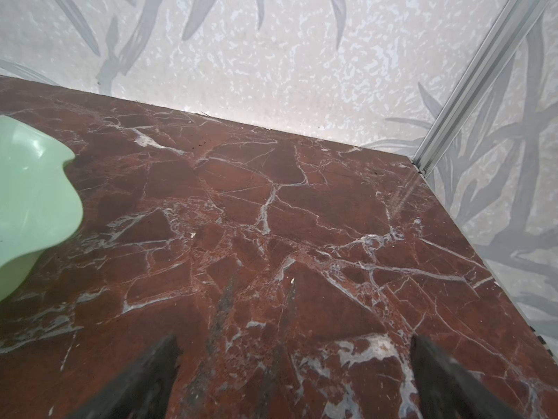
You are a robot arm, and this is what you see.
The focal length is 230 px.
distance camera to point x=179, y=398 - 0.144m.
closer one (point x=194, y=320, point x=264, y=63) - Point x=194, y=320.
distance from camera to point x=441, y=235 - 0.301m.
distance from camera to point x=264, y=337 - 0.176m.
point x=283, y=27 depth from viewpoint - 0.360m.
